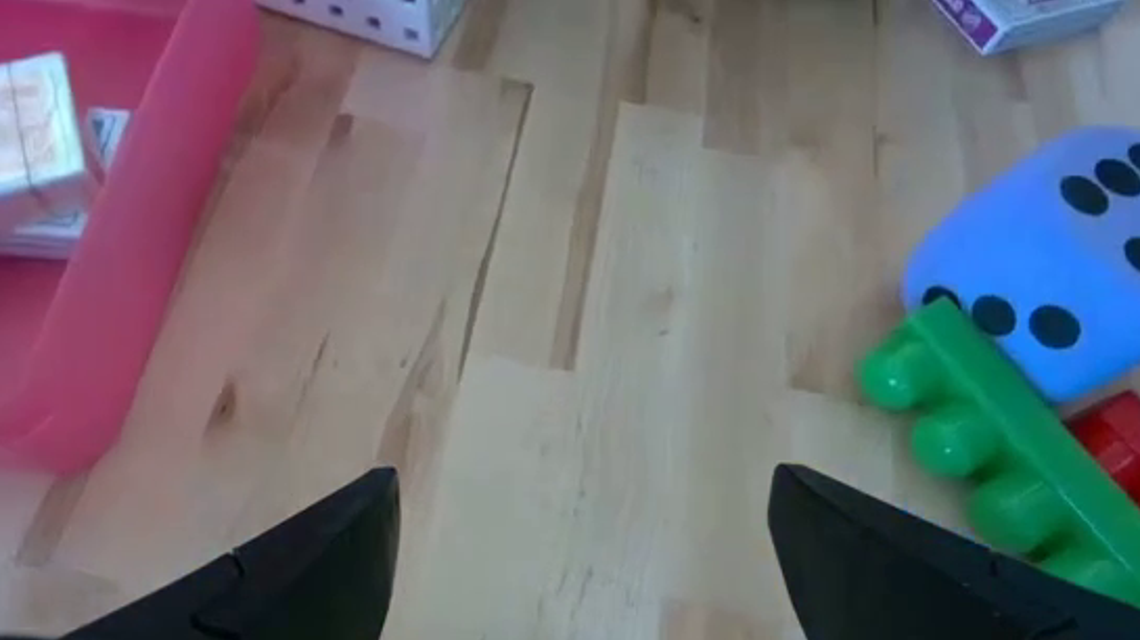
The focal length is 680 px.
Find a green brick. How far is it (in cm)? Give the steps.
Location: (1055, 515)
Edges: (976, 526), (1072, 438)
Apparent size = sqrt((1072 - 976)**2 + (526 - 438)**2) = 130 px
Physical size ~ 4.5 cm
Distance = focal length * physical size / apparent size = 680 * 4.5 / 130 = 23.5 cm
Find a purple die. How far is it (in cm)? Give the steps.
Location: (1059, 252)
Edges: (1008, 170), (1138, 365)
Apparent size = sqrt((1138 - 1008)**2 + (365 - 170)**2) = 234 px
Physical size ~ 7.9 cm
Distance = focal length * physical size / apparent size = 680 * 7.9 / 234 = 23.0 cm
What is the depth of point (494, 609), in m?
0.232
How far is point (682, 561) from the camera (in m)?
0.244
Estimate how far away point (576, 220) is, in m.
0.306
